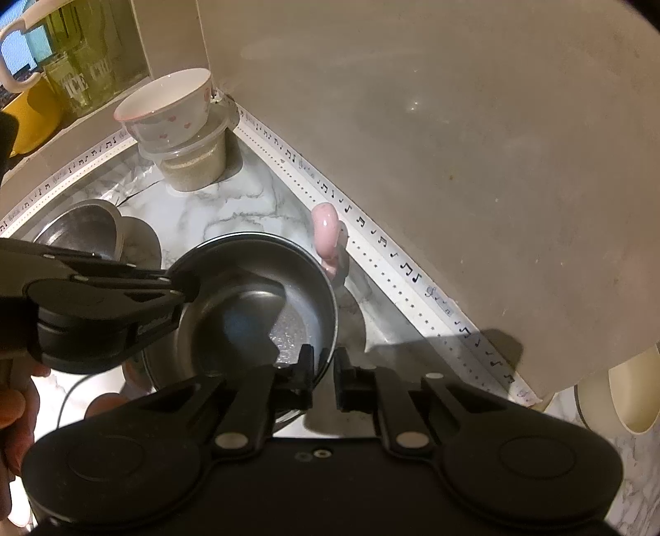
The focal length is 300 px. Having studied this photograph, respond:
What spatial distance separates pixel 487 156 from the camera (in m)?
0.10

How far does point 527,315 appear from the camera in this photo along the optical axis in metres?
0.12

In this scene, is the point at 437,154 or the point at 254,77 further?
the point at 254,77

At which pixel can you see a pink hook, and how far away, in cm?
[326,235], 17.6 cm

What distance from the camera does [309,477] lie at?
0.155 feet

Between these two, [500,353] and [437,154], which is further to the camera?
[500,353]

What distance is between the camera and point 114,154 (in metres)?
0.31

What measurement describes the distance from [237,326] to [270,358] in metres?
0.03

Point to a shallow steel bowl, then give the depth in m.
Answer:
(255, 297), 0.196 m

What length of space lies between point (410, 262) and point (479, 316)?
0.06 metres

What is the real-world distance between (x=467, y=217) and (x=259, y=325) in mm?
135

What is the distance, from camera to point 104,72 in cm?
23.7

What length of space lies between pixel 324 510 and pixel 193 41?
44.1 cm

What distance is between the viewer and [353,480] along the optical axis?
4.6 cm

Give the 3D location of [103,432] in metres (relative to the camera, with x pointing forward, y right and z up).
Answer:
(0.048, -0.048, -0.034)

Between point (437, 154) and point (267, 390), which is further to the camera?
point (437, 154)

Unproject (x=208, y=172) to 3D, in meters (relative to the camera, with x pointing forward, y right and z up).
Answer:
(0.328, -0.134, 0.125)

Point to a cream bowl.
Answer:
[631, 396]

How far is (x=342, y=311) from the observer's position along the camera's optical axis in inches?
9.97

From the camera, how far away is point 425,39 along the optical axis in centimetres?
8.9
